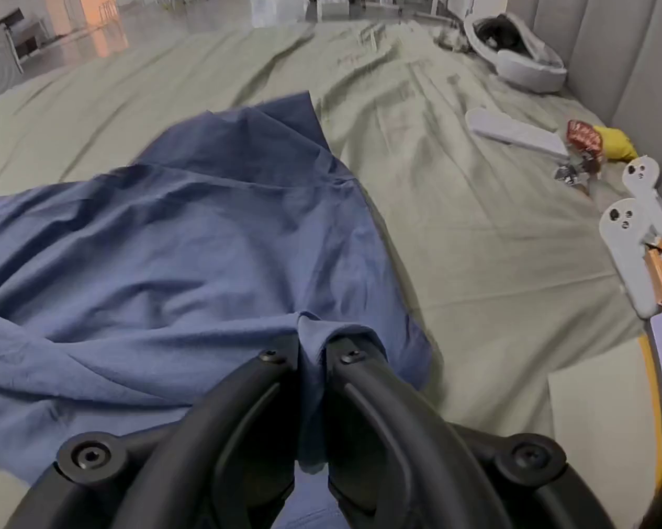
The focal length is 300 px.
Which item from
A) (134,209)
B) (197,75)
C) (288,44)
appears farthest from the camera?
(288,44)

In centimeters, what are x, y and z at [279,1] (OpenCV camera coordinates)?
(-64.5, -347.1, 284.6)

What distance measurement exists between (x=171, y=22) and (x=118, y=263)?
430.4 cm

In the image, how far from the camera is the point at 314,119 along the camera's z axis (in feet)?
0.883

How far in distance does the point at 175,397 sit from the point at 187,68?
53.6 cm

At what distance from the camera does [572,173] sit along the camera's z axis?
0.284 m

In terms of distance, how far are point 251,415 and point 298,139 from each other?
9.65 inches

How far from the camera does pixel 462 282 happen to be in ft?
0.696

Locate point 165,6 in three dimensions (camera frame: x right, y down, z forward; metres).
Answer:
(-2.840, -4.331, 3.199)

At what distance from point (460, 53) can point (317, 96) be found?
1.281 feet

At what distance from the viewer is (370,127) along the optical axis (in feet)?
1.014

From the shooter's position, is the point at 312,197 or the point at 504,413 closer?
the point at 504,413

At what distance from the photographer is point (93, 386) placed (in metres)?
0.140

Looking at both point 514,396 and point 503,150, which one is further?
point 503,150

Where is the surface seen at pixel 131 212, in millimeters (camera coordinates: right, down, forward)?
(-169, -39, 213)

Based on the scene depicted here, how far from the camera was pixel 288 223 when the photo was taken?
22.9cm

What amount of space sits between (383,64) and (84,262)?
50.2 centimetres

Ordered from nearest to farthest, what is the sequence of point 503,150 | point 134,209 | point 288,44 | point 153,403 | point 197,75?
point 153,403, point 134,209, point 503,150, point 197,75, point 288,44

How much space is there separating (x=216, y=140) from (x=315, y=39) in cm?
42.9

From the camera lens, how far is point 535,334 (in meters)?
0.188

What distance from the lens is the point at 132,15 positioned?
318.6cm

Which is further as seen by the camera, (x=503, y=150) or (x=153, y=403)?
(x=503, y=150)

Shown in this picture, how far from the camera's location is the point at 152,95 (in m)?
0.361
